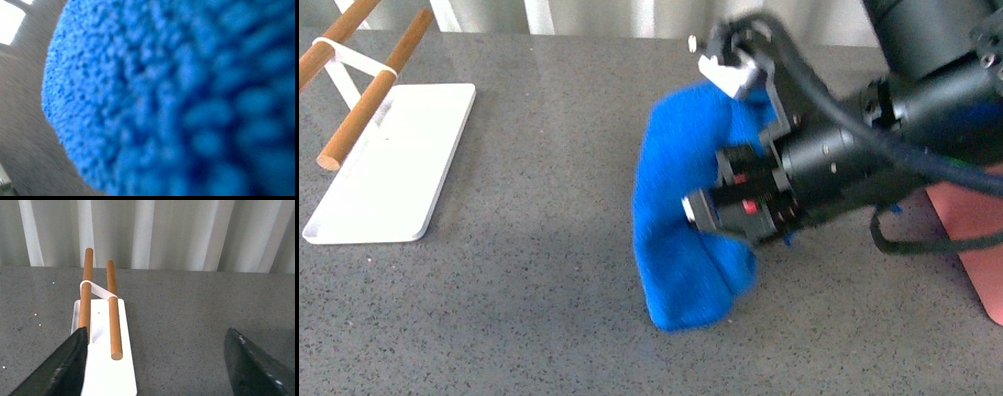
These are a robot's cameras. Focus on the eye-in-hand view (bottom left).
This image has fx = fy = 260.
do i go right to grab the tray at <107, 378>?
nope
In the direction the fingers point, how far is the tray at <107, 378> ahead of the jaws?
approximately 20.8 cm
